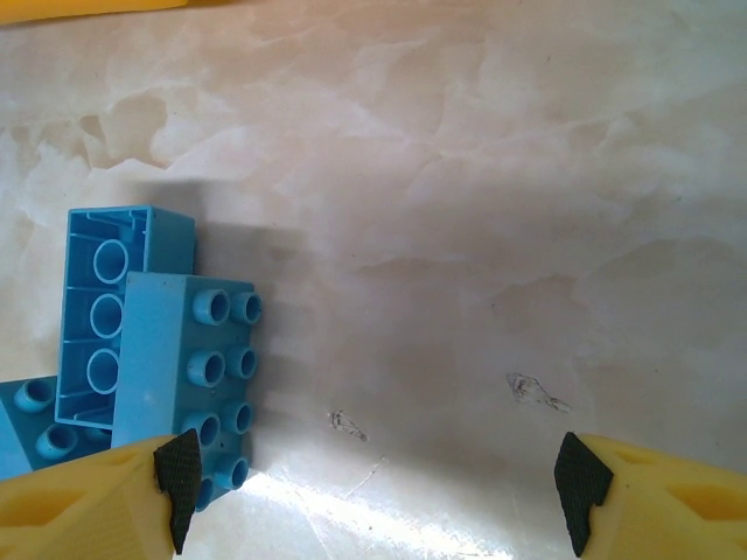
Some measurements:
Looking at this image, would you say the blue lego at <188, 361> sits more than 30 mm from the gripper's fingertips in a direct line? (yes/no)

Yes

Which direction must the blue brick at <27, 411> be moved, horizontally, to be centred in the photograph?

right

